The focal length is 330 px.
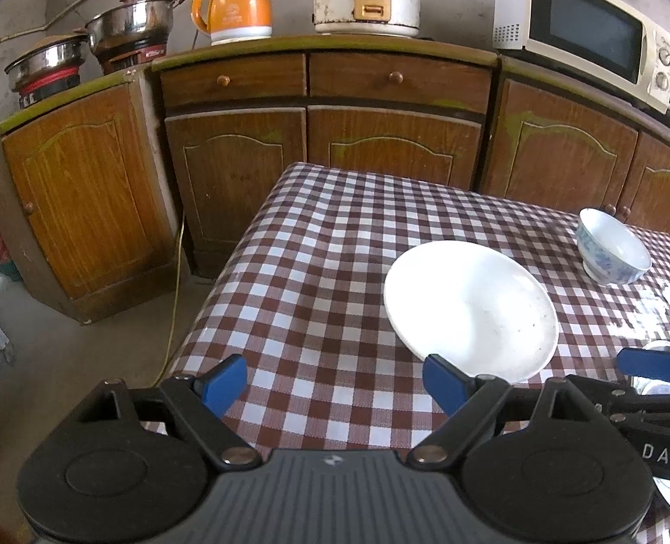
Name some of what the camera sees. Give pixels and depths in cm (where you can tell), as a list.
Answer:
- orange kettle [234,14]: 56.9 cm
- table [319,266]: 33.9 cm
- microwave [585,35]

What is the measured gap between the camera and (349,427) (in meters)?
0.21

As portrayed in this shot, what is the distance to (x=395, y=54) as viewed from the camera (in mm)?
513

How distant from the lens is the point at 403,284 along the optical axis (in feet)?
0.85

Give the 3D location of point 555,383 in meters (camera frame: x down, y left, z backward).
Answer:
(0.035, -0.071, -0.082)

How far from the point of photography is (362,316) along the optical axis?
29.1 cm

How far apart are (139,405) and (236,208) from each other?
765 millimetres

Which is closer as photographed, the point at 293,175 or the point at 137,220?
the point at 293,175

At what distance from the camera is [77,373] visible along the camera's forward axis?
682 mm

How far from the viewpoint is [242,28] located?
595 millimetres

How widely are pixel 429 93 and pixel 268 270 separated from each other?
0.49m

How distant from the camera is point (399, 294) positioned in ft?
0.82

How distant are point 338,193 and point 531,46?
0.56 metres

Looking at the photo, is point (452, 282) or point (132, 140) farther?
point (132, 140)

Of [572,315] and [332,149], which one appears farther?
[332,149]

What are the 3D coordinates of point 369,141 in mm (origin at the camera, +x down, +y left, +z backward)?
(-274, -72, -638)

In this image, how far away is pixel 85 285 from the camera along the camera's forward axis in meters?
0.74

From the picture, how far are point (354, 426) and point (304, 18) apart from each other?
3.744 feet
